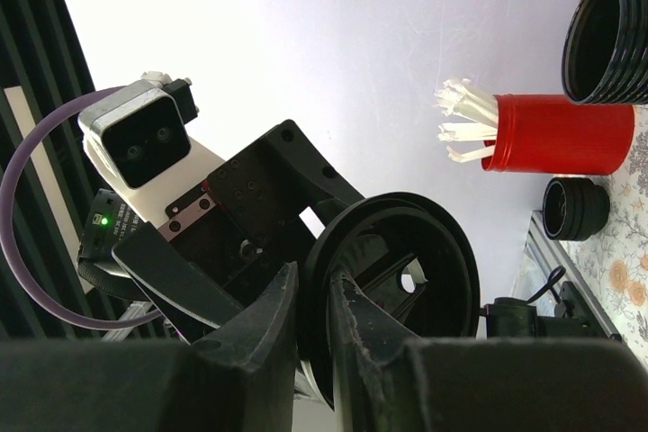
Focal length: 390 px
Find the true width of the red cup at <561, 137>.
about 10.0 cm
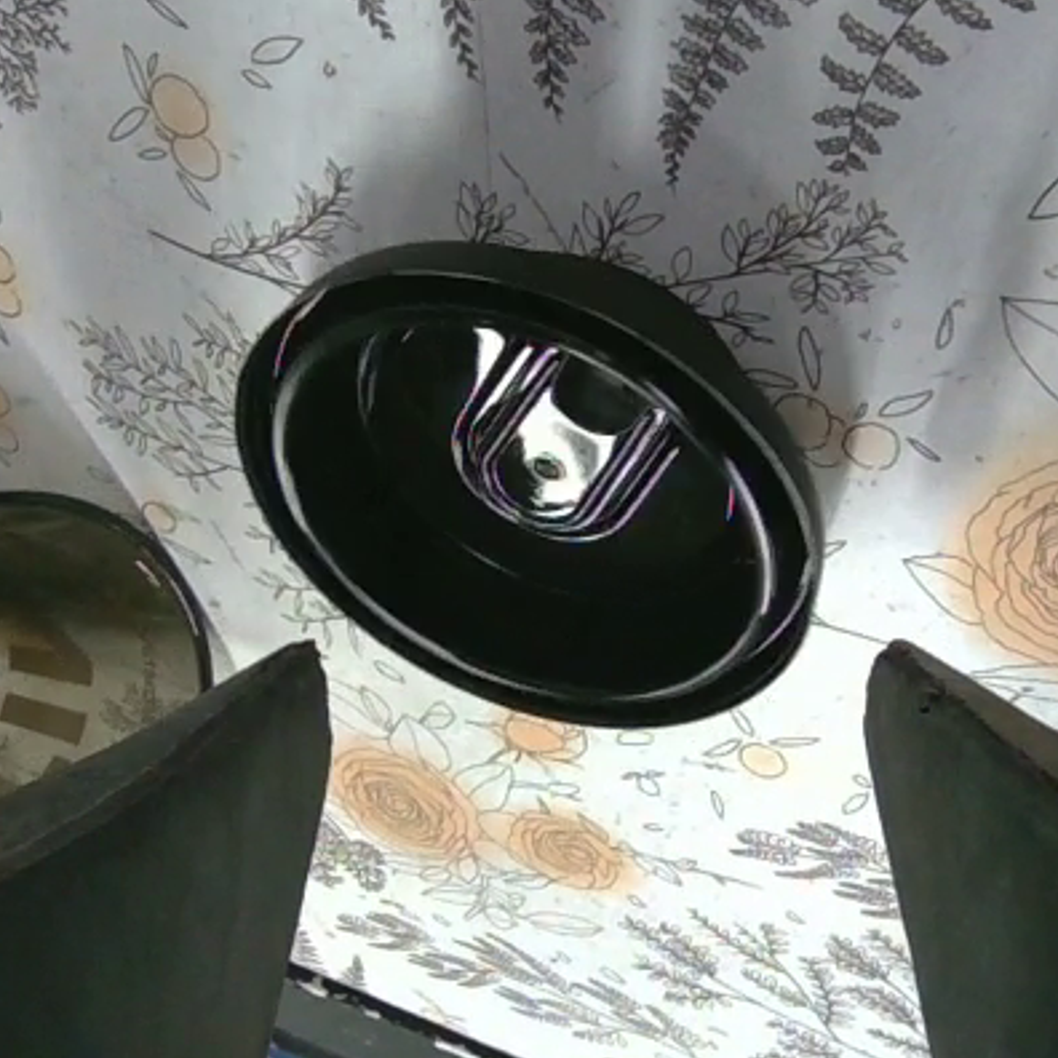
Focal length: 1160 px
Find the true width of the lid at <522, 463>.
about 8.6 cm
